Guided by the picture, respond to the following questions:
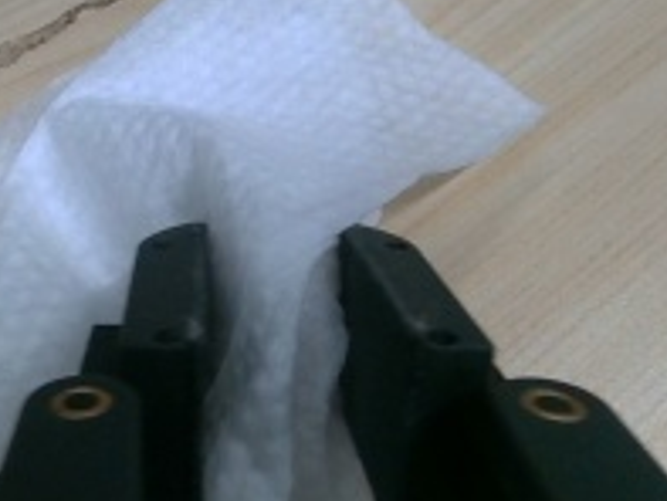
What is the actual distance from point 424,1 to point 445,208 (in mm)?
52

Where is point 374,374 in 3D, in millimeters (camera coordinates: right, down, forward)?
(4, 14, 84)

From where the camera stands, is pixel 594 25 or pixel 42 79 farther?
pixel 594 25

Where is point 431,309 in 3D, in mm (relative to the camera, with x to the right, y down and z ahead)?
(10, 6, 80)

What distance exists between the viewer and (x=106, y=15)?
0.458 ft

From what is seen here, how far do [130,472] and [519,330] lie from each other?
8.2cm

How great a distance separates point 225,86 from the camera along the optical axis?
0.110 m

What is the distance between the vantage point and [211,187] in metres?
0.099

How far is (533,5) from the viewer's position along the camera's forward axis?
161 mm

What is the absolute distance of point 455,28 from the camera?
0.154m

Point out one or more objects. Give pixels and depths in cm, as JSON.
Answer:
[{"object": "crumpled white paper tissue", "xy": [269, 116], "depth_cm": 10.8}]

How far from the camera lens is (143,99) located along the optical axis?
0.347 feet

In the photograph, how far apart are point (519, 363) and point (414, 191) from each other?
0.033m

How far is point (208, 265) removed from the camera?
0.090 m

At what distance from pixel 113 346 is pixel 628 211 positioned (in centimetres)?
9.9

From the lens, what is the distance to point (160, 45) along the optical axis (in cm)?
11.1

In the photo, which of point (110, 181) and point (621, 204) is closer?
point (110, 181)

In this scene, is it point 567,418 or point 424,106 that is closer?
point 567,418
